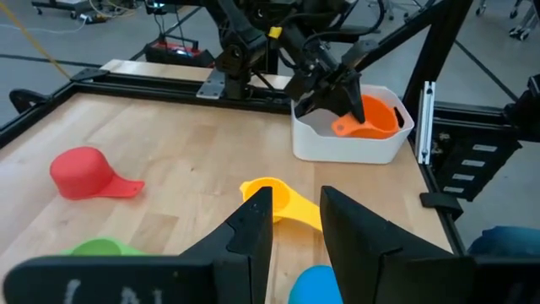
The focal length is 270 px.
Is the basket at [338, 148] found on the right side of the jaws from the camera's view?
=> Yes
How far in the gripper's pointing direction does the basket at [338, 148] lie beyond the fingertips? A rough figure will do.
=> Around 0.34 m
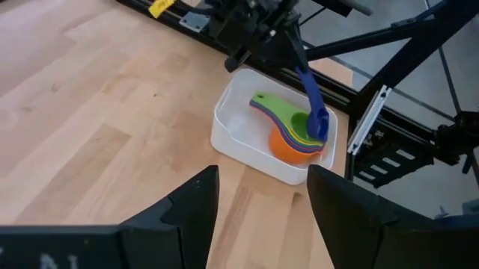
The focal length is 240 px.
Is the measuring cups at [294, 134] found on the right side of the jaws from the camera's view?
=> Yes
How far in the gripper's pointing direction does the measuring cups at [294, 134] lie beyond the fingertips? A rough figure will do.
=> Around 0.27 m
